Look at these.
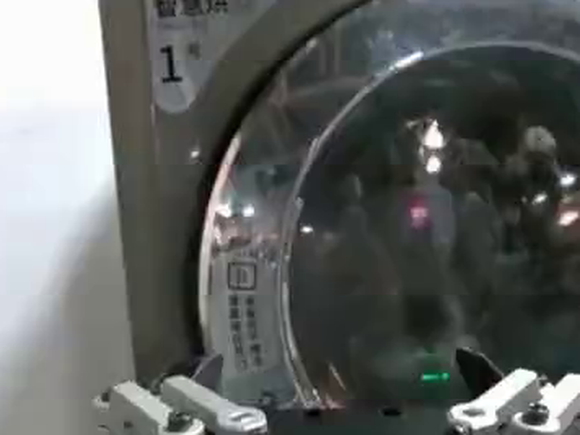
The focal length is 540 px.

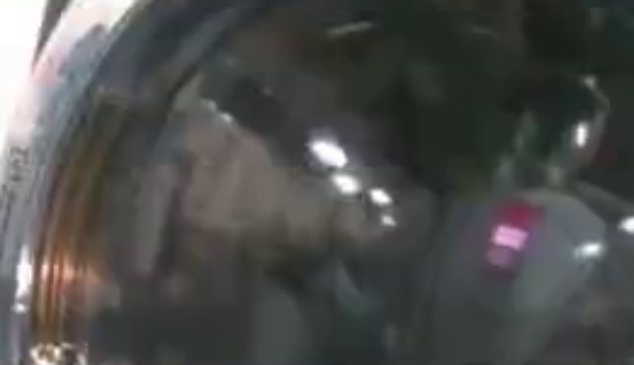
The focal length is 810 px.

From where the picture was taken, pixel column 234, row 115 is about 20.8 inches away.
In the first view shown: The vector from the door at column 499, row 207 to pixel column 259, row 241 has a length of 9.4 inches.
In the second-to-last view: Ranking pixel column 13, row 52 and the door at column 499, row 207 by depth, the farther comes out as pixel column 13, row 52.
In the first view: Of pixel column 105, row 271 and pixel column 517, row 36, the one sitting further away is pixel column 105, row 271.
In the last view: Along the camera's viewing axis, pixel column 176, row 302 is 21.4 inches out.
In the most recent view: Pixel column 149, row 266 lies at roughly 21.5 inches from the camera.
